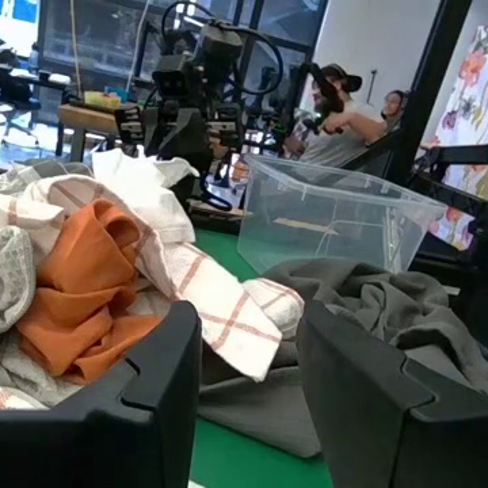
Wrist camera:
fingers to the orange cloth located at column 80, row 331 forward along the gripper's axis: 20 centimetres
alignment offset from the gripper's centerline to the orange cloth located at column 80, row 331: left: 11 centimetres, then down: 12 centimetres
